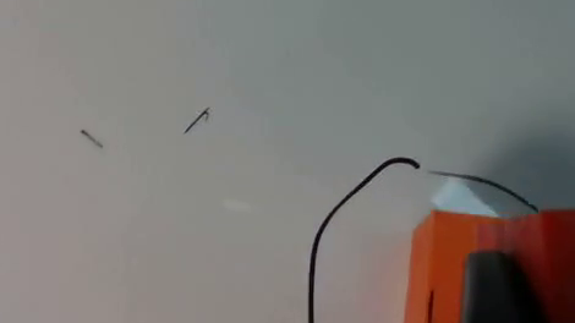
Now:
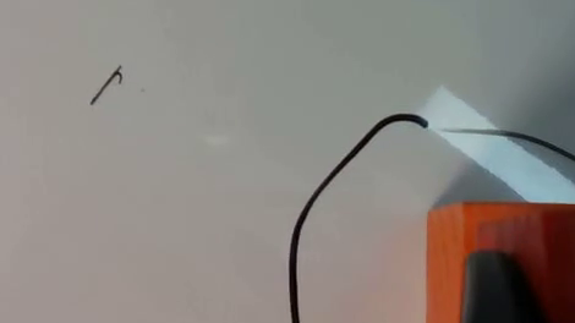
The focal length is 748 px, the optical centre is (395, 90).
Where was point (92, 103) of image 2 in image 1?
[185, 132]
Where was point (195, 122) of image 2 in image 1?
[254, 152]
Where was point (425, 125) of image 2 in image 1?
[417, 167]
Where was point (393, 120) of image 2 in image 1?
[393, 162]
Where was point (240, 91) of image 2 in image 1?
[287, 132]
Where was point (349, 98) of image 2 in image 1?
[363, 143]
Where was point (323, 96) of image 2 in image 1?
[345, 140]
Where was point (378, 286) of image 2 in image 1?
[373, 279]
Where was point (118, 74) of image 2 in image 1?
[205, 113]
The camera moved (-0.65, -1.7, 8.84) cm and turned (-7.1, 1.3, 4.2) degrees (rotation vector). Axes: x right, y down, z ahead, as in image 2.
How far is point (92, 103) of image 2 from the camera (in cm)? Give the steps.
Match in image 1: (185, 132)
Lens distortion: small
Corrected for the turn = (185, 132) rotated by (7.1, -1.3, -4.2) degrees = (167, 55)
Shift in x = 167 - 92 = 75 px
Pixels from centre = 167 - 395 = -228 px
Depth = (focal length × move right - pixels from centre × move ahead) / shift = (748 × (-0.65) - (-228) × 8.84) / 75 = (-486.2 - (-2015.52)) / 75 = 1529.32 / 75 = 20.4 cm
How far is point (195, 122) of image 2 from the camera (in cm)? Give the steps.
Match in image 1: (254, 152)
Lens distortion: small
Corrected for the turn = (254, 152) rotated by (7.1, -1.3, -4.2) degrees = (238, 70)
Shift in y = 70 - 122 = -52 px
Pixels from centre = 70 - 90 = -20 px
Depth = (focal length × move down - pixels from centre × move ahead) / shift = (748 × (-1.7) - (-20) × 8.84) / (-52) = (-1271.6 - (-176.8)) / (-52) = -1094.8 / (-52) = 21.1 cm
